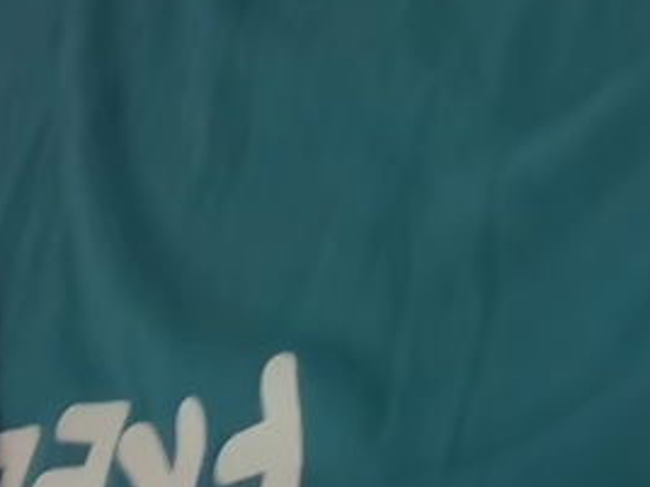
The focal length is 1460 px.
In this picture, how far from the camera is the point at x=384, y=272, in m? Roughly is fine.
0.35 m
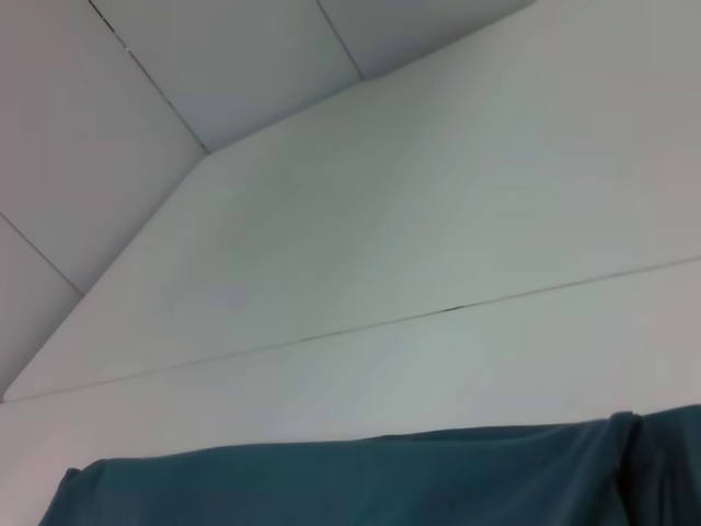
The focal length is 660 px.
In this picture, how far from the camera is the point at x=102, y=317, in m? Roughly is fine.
0.91 m
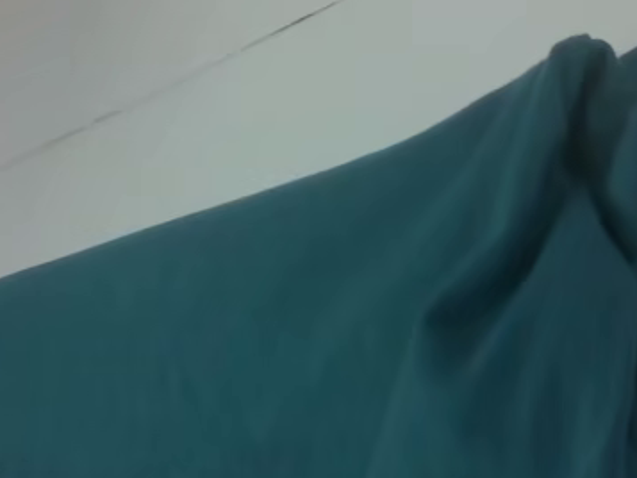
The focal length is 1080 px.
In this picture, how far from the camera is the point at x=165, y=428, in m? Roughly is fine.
0.34 m
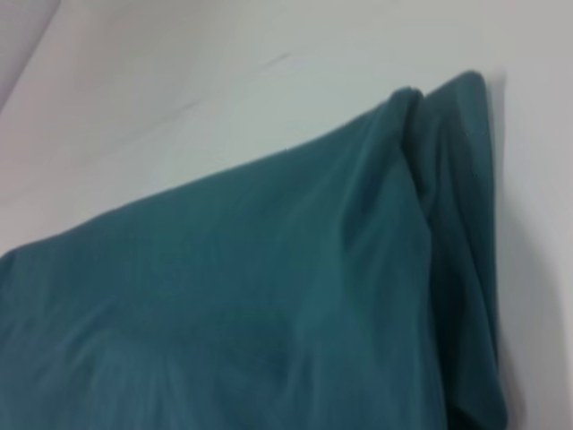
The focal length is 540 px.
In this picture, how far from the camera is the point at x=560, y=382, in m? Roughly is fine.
0.20 m
